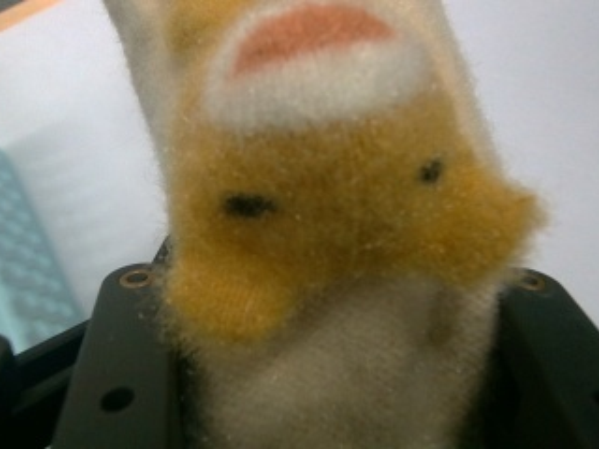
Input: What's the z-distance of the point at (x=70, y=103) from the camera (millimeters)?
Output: 261 millimeters.
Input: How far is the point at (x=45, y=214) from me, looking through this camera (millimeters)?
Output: 235 millimeters.
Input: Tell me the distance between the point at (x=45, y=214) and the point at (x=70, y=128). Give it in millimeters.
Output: 60 millimeters.
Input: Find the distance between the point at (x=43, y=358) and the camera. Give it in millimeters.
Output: 69 millimeters.
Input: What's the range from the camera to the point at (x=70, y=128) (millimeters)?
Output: 255 millimeters.
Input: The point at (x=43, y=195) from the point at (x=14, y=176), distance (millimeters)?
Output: 19 millimeters.
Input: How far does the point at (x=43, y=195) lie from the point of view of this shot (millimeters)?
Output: 239 millimeters.
